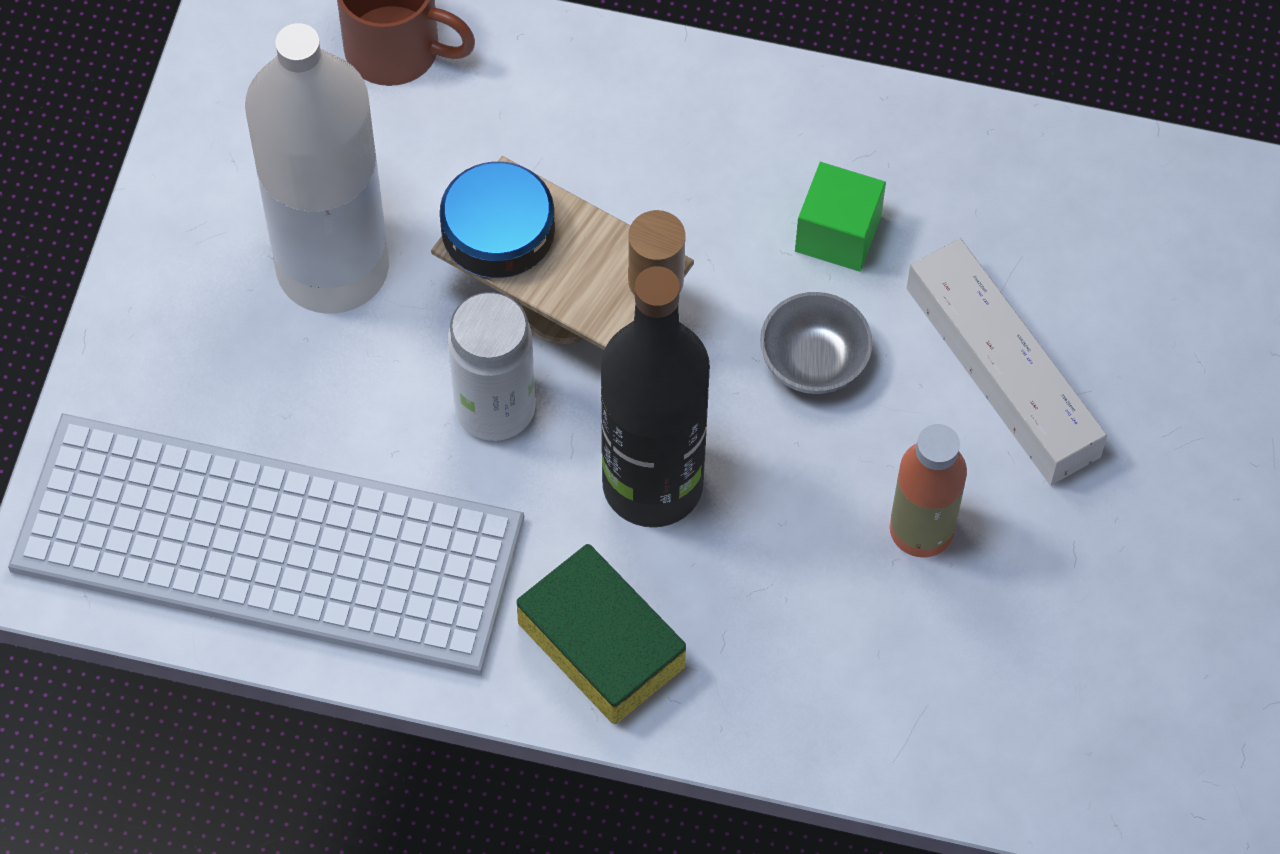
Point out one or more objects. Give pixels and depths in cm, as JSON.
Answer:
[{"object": "bowl", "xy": [816, 342], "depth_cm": 251.4}, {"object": "can", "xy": [497, 219], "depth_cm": 243.2}]

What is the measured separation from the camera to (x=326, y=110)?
7.558ft

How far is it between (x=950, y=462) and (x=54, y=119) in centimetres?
141.9

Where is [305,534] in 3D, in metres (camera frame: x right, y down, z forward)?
(-0.246, 0.079, 2.425)

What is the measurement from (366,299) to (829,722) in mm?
490

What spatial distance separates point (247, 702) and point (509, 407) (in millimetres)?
803

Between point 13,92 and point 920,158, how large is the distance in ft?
4.01

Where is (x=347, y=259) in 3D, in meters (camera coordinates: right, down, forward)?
(-0.219, -0.125, 2.460)

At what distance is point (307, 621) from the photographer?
2397 millimetres

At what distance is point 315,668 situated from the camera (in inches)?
94.31

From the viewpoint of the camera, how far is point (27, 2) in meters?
3.49

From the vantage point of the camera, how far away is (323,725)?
3.12m

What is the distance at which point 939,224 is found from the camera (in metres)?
2.57

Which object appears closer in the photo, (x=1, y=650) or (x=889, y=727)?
(x=889, y=727)

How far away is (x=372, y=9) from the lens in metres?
2.65

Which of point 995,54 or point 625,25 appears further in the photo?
point 995,54

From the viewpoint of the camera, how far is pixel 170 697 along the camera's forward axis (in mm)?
3133

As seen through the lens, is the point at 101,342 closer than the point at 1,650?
Yes
